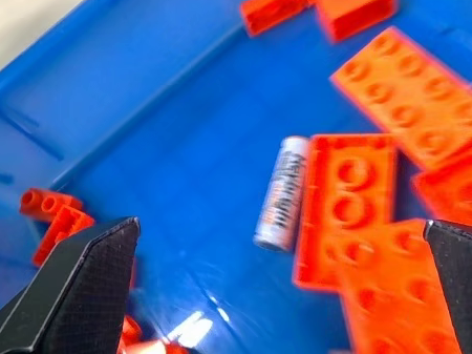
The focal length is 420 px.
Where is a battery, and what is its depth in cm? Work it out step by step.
Pixel: (277, 226)
Endpoints: (272, 249), (294, 136)
Size in pixels = sqrt((294 - 272)^2 + (249 - 136)^2) = 115 px
Real size: about 4.9 cm
Depth = focal length * real size / size in pixels = 420 * 4.9 / 115 = 17.9 cm
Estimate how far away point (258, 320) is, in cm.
16.0
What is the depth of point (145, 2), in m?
0.203
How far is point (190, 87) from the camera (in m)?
0.217
